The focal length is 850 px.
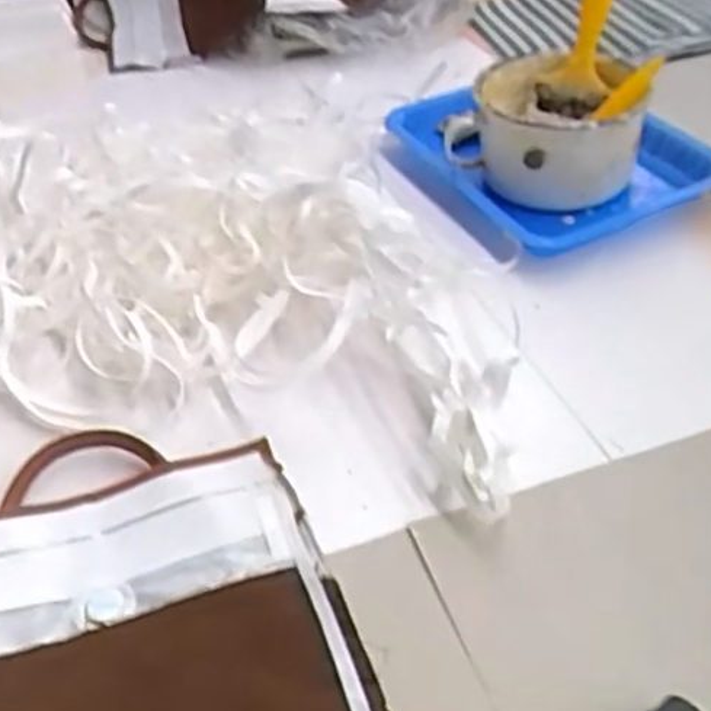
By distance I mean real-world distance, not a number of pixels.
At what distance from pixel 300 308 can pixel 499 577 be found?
0.30 meters

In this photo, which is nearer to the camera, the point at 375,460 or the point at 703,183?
the point at 375,460

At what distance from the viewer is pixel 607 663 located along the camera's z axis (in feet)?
1.44

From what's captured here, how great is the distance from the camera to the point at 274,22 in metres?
1.00

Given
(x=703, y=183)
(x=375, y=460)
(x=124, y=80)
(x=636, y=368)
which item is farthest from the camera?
(x=124, y=80)

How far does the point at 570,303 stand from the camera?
0.66 m

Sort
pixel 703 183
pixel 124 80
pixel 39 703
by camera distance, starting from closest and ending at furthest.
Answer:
pixel 39 703 → pixel 703 183 → pixel 124 80

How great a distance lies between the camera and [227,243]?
65.9 centimetres

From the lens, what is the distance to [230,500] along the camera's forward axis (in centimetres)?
52.3

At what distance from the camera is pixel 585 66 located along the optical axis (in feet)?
2.44

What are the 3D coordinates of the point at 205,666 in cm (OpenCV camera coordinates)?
(-7.8, 16.2, 44.4)

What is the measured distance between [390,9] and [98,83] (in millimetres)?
385

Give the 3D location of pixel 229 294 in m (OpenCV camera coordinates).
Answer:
(-0.101, -0.049, 0.681)

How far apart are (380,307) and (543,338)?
0.14 meters

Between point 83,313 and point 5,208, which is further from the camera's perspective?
point 5,208

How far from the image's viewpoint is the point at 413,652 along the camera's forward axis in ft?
1.47

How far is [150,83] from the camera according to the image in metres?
1.06

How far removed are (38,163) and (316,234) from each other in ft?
0.88

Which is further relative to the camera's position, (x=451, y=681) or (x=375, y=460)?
(x=375, y=460)

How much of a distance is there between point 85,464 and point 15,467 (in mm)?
47

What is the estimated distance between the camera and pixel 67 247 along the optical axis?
2.349 feet

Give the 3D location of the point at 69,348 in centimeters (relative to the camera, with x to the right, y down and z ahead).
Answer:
(-22.2, -0.6, 66.0)

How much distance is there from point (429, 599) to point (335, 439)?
0.448 feet
